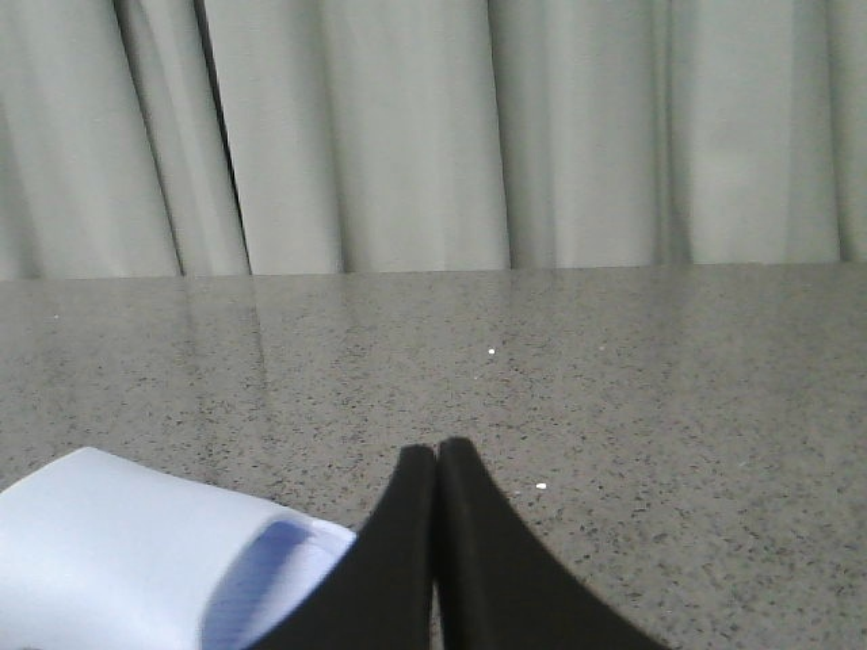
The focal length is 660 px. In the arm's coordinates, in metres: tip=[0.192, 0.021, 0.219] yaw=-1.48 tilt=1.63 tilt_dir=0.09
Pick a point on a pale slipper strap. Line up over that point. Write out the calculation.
Pale slipper strap: at (151, 561)
Where the gripper would land: below the image
Error right in the image ≈ -0.090 m
Error up in the image ≈ 0.065 m
Image right, in the arm's axes = (cos(yaw), sin(yaw)) = (cos(-1.48), sin(-1.48)) = (0.091, -0.996)
Image up, in the arm's axes = (-sin(yaw), cos(yaw)) = (0.996, 0.091)
Move = error right · image right + error up · image up = -0.090 · (0.091, -0.996) + 0.065 · (0.996, 0.091) = (0.057, 0.096) m
New position = tip + move = (0.192, 0.021) + (0.057, 0.096) = (0.249, 0.117) m
Distance to move = √(0.057² + 0.096²) = 0.112 m
Lined up before the move (within 0.02 m)? 0.112 ≥ 0.02, so no
